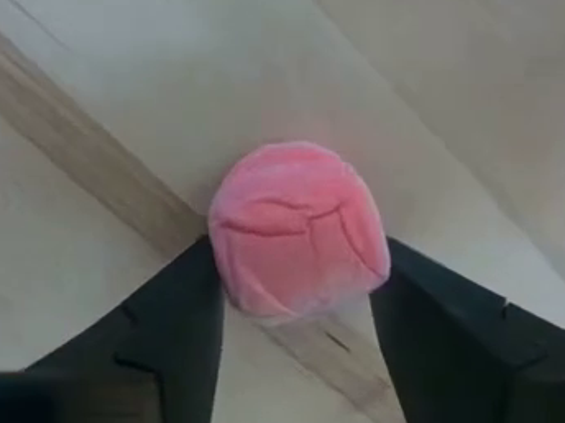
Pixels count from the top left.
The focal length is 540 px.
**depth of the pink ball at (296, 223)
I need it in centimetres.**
8.5 cm

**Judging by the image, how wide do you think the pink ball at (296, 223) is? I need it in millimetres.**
27 mm

